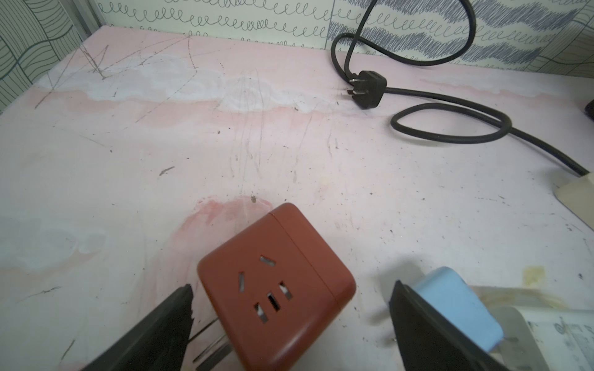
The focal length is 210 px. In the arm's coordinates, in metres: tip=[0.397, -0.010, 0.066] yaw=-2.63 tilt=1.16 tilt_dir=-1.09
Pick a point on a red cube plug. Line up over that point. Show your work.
Red cube plug: pixel (277, 288)
Spot straight below the gripper: (293, 298)
Gap right in the image ≈ -0.007 m
Gap up in the image ≈ 0.002 m
Image right, in the arm's axes = (cos(yaw), sin(yaw)) = (cos(-2.63), sin(-2.63)) = (-0.872, -0.490)
Image up, in the arm's axes = (-sin(yaw), cos(yaw)) = (0.490, -0.872)
Move = gap right · image right + gap up · image up = -0.007 · (-0.872, -0.490) + 0.002 · (0.490, -0.872) = (0.007, 0.002) m
New position = tip + move = (0.397, -0.010) + (0.007, 0.002) = (0.404, -0.008) m
Length of the move = √(0.007² + 0.002²) = 0.007 m
Lined up to begin with (within 0.02 m)? 0.007 < 0.02, so yes
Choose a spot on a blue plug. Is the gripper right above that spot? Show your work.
Blue plug: pixel (456, 308)
Spot straight below the gripper: (293, 298)
Gap right in the image ≈ 0.099 m
Gap up in the image ≈ 0.002 m
Image right, in the arm's axes = (cos(yaw), sin(yaw)) = (cos(-2.63), sin(-2.63)) = (-0.872, -0.490)
Image up, in the arm's axes = (-sin(yaw), cos(yaw)) = (0.490, -0.872)
Move = gap right · image right + gap up · image up = 0.099 · (-0.872, -0.490) + 0.002 · (0.490, -0.872) = (-0.085, -0.050) m
New position = tip + move = (0.397, -0.010) + (-0.085, -0.050) = (0.312, -0.060) m
Length of the move = √((-0.085)² + (-0.050)²) = 0.099 m
Lined up (within 0.02 m)? 0.099 ≥ 0.02, so no
